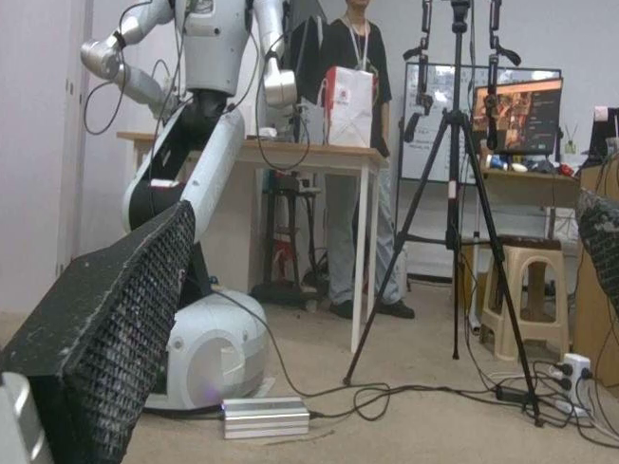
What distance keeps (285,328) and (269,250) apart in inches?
26.36

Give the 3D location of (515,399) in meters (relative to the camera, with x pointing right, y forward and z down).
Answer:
(0.691, 1.506, 0.421)

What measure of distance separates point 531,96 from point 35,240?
2.506 m

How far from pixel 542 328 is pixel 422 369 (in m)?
0.554

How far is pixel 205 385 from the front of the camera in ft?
4.303

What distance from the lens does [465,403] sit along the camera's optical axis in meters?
1.468

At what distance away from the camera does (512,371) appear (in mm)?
1782

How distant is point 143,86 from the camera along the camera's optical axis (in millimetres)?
1564

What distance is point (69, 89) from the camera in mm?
2205

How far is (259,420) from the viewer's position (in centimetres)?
123.2

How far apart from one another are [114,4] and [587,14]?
3.453 m

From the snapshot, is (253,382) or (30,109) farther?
(30,109)

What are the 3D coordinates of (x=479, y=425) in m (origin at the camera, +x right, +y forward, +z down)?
(0.500, 1.329, 0.424)

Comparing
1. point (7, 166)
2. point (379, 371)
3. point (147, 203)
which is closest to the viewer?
point (147, 203)

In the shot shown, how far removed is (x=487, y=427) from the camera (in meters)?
1.321

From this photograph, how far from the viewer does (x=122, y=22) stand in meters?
1.534

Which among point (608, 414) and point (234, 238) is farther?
point (234, 238)

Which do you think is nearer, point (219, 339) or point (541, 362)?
point (219, 339)

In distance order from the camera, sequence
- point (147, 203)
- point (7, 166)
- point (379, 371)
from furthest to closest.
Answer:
point (7, 166), point (379, 371), point (147, 203)

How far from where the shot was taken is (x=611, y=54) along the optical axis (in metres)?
3.426

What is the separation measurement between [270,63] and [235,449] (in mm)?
832

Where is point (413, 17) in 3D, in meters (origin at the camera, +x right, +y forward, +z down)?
(0.897, 3.838, -1.383)

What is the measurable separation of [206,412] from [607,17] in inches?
149.17
